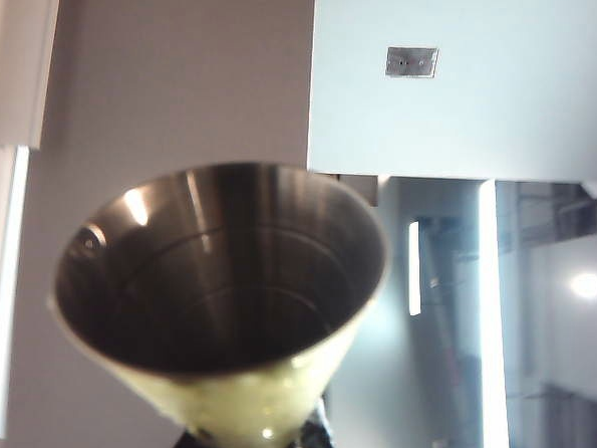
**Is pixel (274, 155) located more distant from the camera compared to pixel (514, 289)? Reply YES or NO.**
NO.

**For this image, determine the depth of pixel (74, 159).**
Around 0.51 metres.

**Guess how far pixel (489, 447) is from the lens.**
About 3.48 metres.

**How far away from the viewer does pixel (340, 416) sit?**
Maybe 3.66 metres.

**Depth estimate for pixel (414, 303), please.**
Estimated at 3.73 metres.

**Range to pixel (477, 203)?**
It's about 3.72 metres away.

